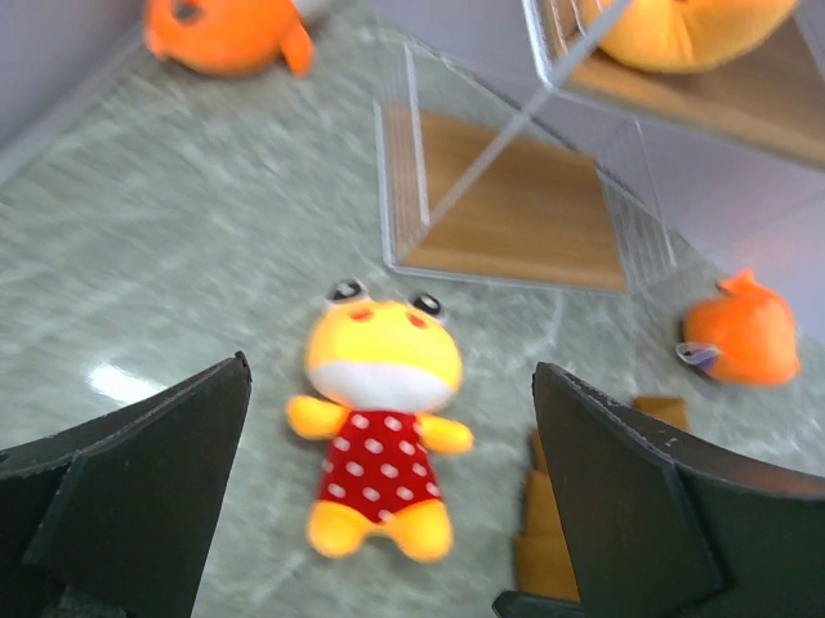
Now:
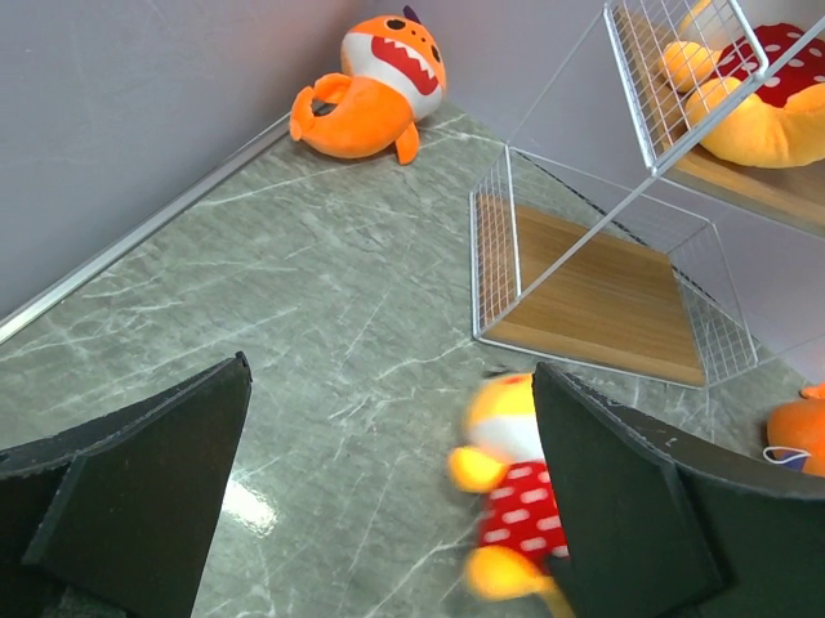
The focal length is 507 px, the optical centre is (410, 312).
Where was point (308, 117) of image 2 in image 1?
[173, 30]
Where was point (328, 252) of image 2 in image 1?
[215, 190]
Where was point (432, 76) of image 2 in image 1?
out of view
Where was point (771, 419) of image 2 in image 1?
[688, 317]
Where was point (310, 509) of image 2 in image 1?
hidden
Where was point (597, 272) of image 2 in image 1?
[517, 183]
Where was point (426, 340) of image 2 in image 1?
[335, 277]
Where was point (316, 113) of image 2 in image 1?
[181, 24]
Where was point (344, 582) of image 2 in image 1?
[266, 534]
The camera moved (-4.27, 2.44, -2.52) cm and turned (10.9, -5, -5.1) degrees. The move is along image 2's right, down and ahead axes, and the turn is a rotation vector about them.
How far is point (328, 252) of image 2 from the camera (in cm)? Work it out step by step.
Match in image 1: (215, 190)
Lens distortion: small
Corrected for the turn = (215, 190) rotated by (-10.9, 5, 5.1) degrees = (276, 277)
Shift in x = 276 - 328 = -52 px
Pixels from centre = 276 - 410 = -134 px
Depth = (focal length * move right - pixels from centre * move ahead) / shift = (507 * (-4.27) - (-134) * (-2.52)) / (-52) = (-2164.89 - 337.68) / (-52) = -2502.57 / (-52) = 48.1 cm
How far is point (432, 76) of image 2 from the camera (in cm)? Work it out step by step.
Match in image 1: out of view, so can't triangulate
Depth ~ 54.3 cm
